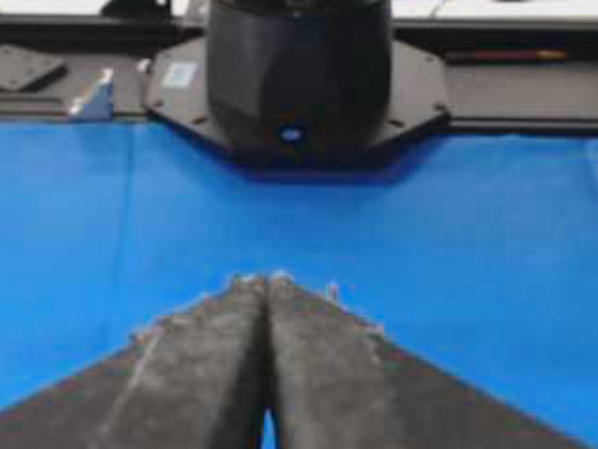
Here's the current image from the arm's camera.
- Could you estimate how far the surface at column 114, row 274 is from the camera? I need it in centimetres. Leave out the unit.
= 58.0
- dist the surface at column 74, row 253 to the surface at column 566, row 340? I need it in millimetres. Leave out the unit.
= 238
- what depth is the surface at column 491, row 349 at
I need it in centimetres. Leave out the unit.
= 53.3
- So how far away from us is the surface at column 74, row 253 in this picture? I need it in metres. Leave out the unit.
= 0.599
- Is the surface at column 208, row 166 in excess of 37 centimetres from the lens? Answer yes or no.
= Yes
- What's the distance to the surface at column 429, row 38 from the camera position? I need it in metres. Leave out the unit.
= 0.807
